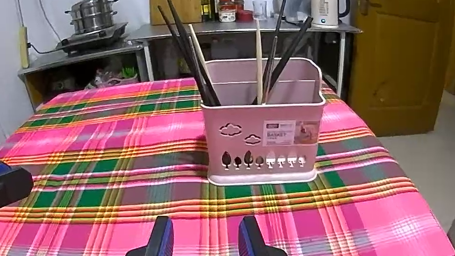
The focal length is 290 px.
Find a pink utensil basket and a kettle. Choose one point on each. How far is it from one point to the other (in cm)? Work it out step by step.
Pink utensil basket: pixel (268, 142), depth ≈ 34.2 cm
Kettle: pixel (325, 5), depth ≈ 117.7 cm
Difference across the image ≈ 87.8 cm
Depth difference = 117.7 − 34.2 = 83.5 cm
Total distance = √(difference across the image² + depth difference²) = √(87.8² + 83.5²) = 121.2 cm
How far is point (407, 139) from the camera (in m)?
1.633
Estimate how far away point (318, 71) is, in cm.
32.7
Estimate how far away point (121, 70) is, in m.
1.424
